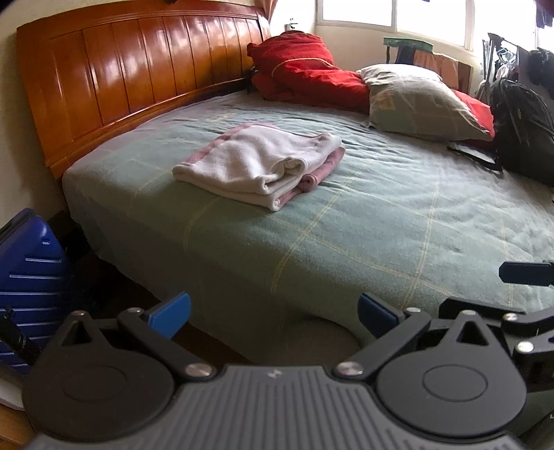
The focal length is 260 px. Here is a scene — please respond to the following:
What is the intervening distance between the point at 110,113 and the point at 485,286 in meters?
1.100

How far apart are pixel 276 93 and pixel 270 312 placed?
0.962 m

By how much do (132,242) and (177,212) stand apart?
0.169m

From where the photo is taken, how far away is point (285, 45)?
3.239 feet

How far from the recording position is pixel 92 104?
0.632 meters

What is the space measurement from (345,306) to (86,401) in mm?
293

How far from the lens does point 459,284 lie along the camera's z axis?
268 mm

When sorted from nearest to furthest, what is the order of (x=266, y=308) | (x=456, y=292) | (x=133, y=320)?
(x=133, y=320)
(x=456, y=292)
(x=266, y=308)

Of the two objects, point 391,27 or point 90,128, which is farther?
point 391,27

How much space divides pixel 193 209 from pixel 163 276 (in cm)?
17.6

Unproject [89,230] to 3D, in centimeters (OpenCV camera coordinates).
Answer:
(-53.3, -0.9, 60.6)

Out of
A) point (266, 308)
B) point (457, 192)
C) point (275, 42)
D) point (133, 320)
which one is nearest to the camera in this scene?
point (133, 320)

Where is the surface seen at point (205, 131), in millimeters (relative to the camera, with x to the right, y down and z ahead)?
(-200, -294, 686)

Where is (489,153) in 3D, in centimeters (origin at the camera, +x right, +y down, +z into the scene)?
(77.7, -29.2, 66.4)

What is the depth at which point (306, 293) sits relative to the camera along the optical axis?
0.316m

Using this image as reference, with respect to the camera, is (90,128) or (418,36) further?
(418,36)

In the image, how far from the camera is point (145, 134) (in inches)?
27.92

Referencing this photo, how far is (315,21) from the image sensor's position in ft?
6.554

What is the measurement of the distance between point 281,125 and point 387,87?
1.459 feet

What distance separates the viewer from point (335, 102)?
911 millimetres

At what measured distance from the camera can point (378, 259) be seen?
31.2cm

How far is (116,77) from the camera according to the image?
669 mm

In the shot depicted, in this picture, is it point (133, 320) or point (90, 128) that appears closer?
point (133, 320)
